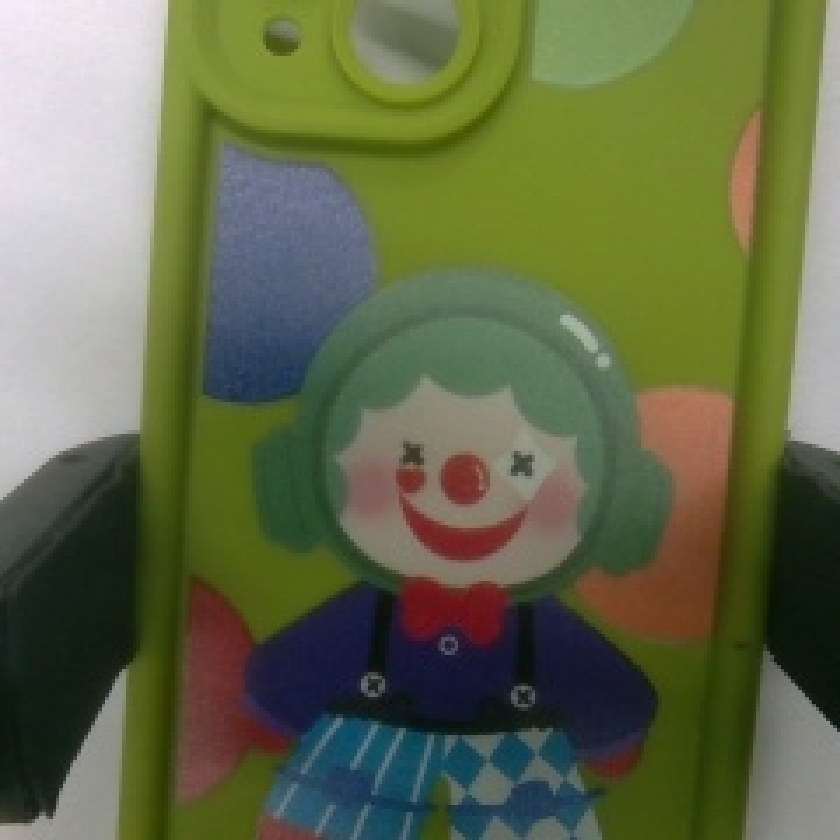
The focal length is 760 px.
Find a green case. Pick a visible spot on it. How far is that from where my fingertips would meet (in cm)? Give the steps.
Where the fingertips would meet: at (436, 464), depth ≈ 11.2 cm
Green case: at (484, 187), depth ≈ 8.1 cm
Ahead = object depth - fingertip depth = 8.1 - 11.2 = -3.1 cm
Right of the fingertips ≈ 0.3 cm
Down from the fingertips ≈ -3.1 cm
Straight-line distance = √(ahead² + right² + down²) = √((-3.1)² + 0.3² + (-3.1)²) = 4.4 cm
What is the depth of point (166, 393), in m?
0.08
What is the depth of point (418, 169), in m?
0.08
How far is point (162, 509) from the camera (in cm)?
8.3
